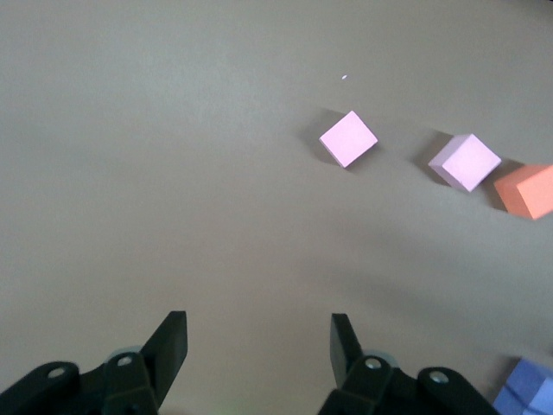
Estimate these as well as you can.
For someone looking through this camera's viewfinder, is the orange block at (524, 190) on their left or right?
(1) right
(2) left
1

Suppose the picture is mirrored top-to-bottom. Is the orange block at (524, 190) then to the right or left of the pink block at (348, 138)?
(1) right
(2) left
1

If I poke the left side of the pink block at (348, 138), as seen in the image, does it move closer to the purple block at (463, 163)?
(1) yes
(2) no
1

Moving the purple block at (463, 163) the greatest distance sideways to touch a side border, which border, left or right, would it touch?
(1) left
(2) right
1

